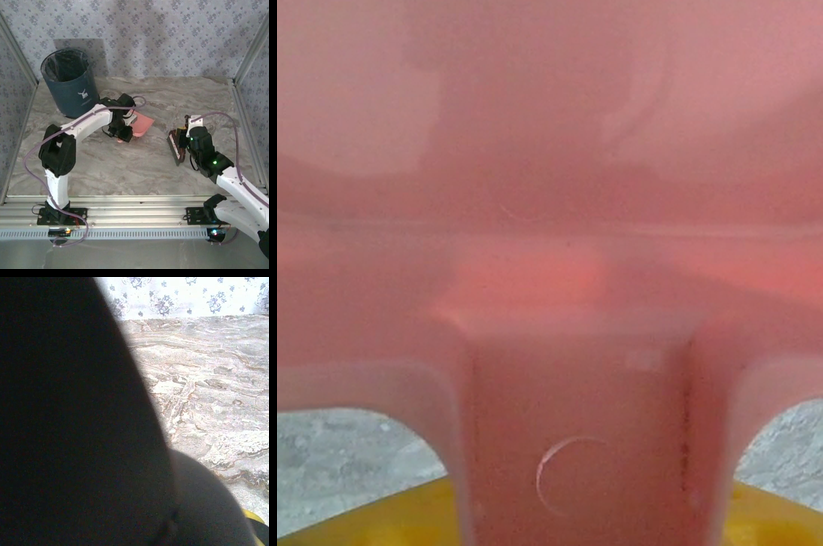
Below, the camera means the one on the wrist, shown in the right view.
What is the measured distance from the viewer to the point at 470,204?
0.08 m

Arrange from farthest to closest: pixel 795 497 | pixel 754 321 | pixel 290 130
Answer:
pixel 795 497
pixel 290 130
pixel 754 321

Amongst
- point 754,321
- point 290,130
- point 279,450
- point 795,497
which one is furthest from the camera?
point 795,497

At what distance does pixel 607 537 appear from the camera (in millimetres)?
60

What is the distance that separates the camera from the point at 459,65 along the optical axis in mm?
75

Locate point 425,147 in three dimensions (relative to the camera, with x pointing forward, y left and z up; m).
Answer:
(0.078, 0.016, 0.017)

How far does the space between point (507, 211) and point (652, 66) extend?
2.7 centimetres

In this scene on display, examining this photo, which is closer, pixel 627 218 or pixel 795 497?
pixel 627 218

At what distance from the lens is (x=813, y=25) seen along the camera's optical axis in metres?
0.07

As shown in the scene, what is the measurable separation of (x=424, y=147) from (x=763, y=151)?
0.150 ft

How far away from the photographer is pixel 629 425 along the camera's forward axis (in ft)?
0.19

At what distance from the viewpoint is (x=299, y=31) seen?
7.4 centimetres

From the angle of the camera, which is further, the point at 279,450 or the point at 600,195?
the point at 279,450

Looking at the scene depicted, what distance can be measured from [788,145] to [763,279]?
23 mm

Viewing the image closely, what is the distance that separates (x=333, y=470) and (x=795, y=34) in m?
0.17

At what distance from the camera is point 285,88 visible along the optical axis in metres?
0.08

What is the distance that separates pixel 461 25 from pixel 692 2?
29mm

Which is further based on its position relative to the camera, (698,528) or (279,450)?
(279,450)

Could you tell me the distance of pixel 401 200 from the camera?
0.08 m

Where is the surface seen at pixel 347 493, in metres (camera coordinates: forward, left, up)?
(0.179, 0.061, -0.067)

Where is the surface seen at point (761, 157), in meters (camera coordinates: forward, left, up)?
(0.079, -0.029, 0.016)

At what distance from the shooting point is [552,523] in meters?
0.06

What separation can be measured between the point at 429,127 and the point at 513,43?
1.5 centimetres
